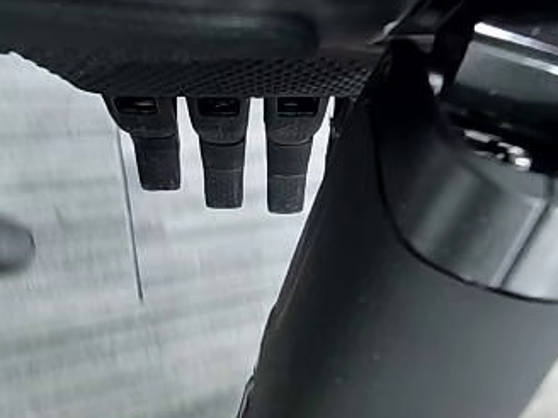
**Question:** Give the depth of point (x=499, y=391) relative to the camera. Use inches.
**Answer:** The depth of point (x=499, y=391) is 2.4 inches.

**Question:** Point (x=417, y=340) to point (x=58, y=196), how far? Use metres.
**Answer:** In the real scene, point (x=417, y=340) and point (x=58, y=196) are separated by 0.584 metres, point to point.

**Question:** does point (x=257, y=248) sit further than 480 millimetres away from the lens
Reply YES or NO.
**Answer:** YES

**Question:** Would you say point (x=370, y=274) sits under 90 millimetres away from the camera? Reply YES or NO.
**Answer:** YES

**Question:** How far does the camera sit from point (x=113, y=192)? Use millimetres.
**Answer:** Point (x=113, y=192) appears at a camera distance of 607 millimetres.

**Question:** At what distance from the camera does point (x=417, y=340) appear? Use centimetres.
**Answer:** The distance from the camera to point (x=417, y=340) is 5.9 centimetres.

